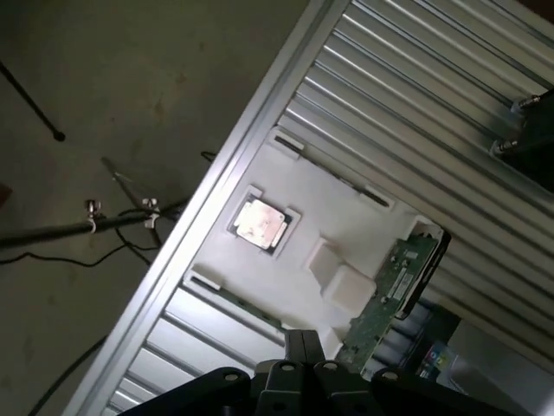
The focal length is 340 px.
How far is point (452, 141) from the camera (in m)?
0.38
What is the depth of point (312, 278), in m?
0.37
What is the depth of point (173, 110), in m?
1.22
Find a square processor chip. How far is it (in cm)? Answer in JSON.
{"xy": [260, 224], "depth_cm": 35.2}
